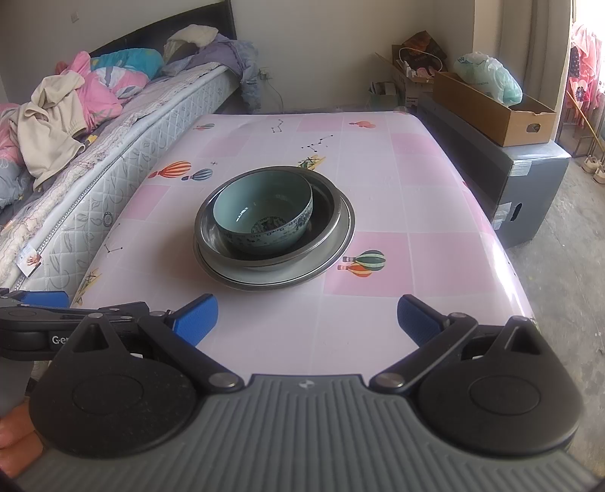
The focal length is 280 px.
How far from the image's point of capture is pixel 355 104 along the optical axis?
1.812 metres

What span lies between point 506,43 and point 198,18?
1845mm

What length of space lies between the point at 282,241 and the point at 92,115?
1014 millimetres

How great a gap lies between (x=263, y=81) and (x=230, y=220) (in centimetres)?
179.3

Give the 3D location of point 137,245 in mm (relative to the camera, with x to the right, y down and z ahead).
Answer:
(-258, 21, 377)

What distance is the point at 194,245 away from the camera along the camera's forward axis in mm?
316

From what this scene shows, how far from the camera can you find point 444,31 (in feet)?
3.939

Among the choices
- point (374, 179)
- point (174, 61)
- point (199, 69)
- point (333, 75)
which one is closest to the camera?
point (374, 179)

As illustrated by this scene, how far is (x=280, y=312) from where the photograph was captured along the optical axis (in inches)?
11.23

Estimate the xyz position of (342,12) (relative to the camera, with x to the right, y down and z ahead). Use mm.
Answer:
(229, -1392, 1394)

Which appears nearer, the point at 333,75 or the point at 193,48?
the point at 193,48

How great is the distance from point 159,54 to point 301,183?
1.696 meters

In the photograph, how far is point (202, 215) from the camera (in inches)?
12.67

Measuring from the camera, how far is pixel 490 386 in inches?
1.73

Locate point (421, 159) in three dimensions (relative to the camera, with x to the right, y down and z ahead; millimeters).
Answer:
(208, -130, 470)

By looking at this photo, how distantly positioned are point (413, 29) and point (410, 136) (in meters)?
1.485

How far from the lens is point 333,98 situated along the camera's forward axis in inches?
71.65

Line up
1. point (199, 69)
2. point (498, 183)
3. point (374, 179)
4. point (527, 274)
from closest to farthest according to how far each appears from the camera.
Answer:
point (374, 179), point (498, 183), point (527, 274), point (199, 69)

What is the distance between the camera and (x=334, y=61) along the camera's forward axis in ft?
5.390

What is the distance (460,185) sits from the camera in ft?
1.342

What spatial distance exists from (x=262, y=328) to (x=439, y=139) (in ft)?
3.138

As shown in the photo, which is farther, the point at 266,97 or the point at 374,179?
the point at 266,97

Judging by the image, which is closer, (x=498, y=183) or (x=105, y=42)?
(x=498, y=183)
